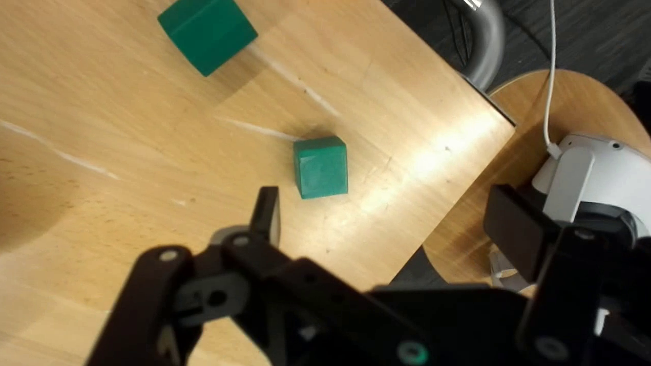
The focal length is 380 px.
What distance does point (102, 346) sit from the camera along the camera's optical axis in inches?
2.96

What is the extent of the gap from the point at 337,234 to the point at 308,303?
0.214 meters

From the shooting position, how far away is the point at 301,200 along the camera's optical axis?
0.923 feet

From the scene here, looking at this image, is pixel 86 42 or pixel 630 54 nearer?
pixel 86 42

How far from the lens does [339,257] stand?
30.1cm

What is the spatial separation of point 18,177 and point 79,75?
0.081 m

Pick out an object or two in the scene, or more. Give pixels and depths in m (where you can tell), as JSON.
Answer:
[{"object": "cube", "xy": [322, 167], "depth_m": 0.240}, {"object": "white headset", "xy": [607, 178]}, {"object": "round stool", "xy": [577, 101], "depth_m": 0.423}]

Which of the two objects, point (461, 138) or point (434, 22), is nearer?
point (461, 138)

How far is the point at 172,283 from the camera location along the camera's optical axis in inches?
3.69

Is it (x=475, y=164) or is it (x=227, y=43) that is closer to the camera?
(x=227, y=43)

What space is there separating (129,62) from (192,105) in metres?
0.044

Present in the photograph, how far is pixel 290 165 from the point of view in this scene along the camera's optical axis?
271 millimetres

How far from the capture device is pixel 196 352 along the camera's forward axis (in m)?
0.308

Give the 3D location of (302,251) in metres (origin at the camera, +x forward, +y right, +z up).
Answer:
(0.295, -0.018, -0.054)

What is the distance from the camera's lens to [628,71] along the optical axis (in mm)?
1017

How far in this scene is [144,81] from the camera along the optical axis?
0.240 metres

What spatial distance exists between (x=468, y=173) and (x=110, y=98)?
0.257 metres

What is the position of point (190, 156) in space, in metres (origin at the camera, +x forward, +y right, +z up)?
(0.259, -0.093, 0.018)
